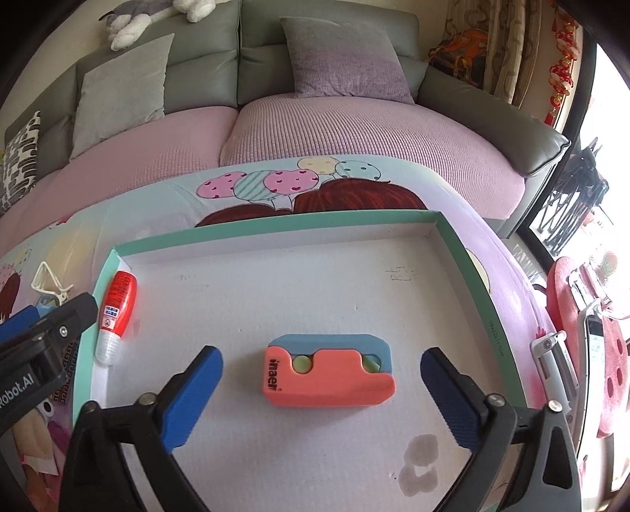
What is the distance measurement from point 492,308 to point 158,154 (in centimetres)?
54.2

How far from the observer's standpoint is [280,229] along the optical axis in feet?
0.583

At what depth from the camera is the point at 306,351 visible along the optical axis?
0.126 m

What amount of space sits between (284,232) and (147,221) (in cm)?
17.0

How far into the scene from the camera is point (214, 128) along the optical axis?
1.504 feet

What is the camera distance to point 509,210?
543 mm

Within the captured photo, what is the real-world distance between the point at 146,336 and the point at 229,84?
870 mm

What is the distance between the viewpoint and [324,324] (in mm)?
156

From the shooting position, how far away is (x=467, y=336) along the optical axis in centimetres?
15.1

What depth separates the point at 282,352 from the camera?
0.124 meters

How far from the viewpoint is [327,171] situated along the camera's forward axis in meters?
0.274

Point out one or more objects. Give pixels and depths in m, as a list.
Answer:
- green-rimmed white tray [275, 232]: 0.179 m

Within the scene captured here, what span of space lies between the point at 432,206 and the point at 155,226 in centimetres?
30.2

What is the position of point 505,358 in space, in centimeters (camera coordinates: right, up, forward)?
(12.3, -5.3, 11.8)

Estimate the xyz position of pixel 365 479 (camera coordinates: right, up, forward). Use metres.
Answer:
(0.027, -0.115, 0.101)

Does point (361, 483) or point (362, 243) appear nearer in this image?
point (361, 483)

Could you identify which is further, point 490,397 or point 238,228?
point 238,228

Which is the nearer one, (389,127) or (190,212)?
(190,212)
